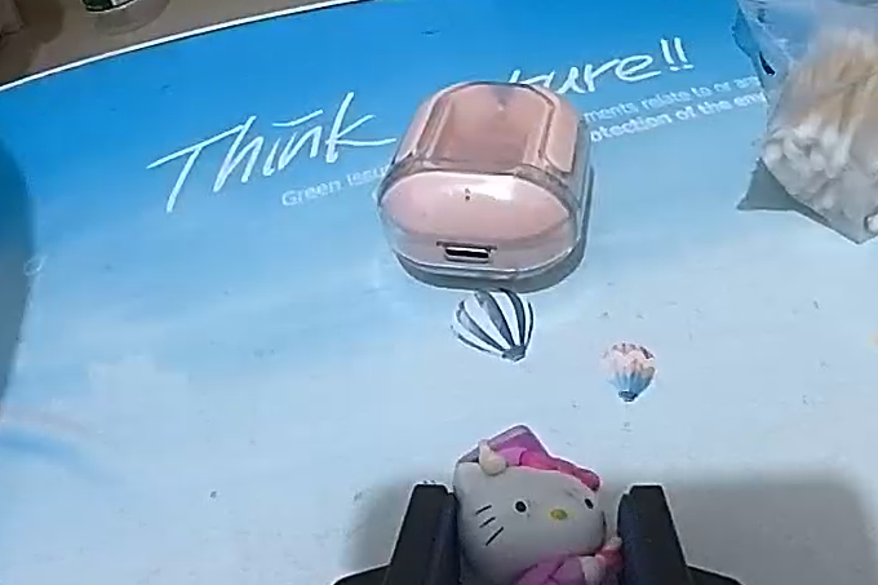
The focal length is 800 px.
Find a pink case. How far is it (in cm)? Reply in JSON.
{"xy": [486, 193], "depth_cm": 15.2}
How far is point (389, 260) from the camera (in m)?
0.176
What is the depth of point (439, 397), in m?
0.152
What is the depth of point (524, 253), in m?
0.157
